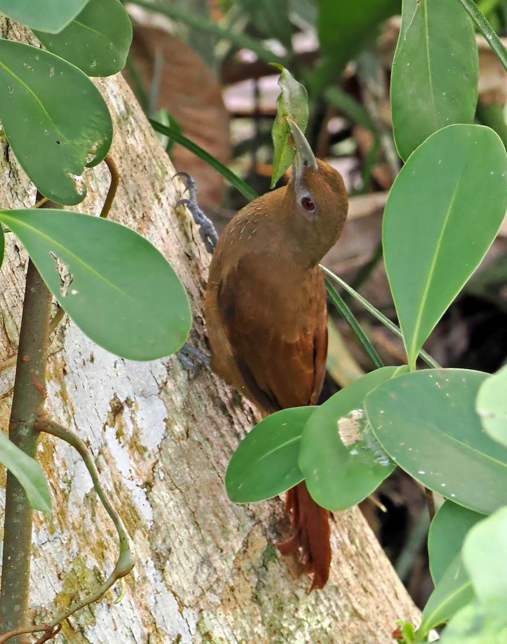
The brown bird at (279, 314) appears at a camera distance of 42.3 centimeters.
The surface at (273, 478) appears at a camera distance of 28.2 centimeters.
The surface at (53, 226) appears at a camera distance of 25.7 centimeters.
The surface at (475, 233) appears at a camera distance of 26.9 centimeters.
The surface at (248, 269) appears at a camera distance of 41.8 centimeters.
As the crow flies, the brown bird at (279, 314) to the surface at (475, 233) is 16.1 centimeters.
